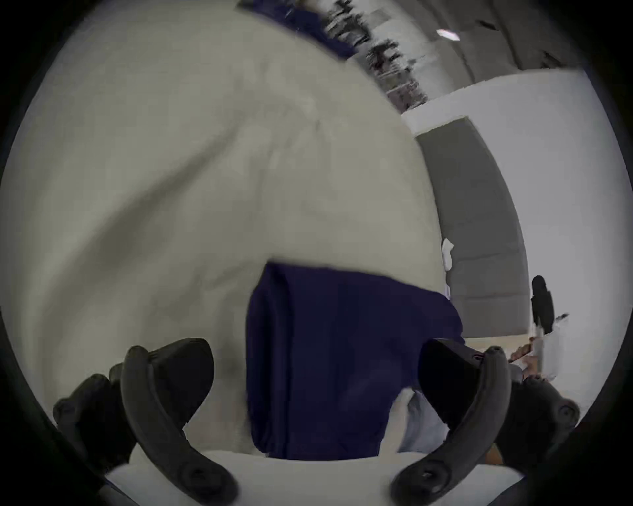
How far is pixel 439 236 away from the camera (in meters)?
0.679

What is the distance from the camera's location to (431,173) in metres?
0.792

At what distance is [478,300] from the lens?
21.27 inches

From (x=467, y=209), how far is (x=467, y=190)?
3.84 inches

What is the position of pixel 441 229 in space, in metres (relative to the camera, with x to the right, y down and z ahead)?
(0.557, -0.108, 0.720)

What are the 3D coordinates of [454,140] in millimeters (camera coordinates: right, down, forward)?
(728, -599, 697)

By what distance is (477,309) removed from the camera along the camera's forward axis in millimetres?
534

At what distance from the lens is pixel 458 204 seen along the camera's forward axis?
0.669 m

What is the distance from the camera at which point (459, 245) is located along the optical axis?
64.4cm

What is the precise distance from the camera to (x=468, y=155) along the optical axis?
639 millimetres

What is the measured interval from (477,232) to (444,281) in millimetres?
256

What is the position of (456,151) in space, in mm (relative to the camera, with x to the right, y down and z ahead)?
(712, -521, 688)

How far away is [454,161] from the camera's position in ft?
2.279

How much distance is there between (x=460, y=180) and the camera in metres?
0.670

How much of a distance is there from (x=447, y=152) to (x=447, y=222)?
15.86 inches
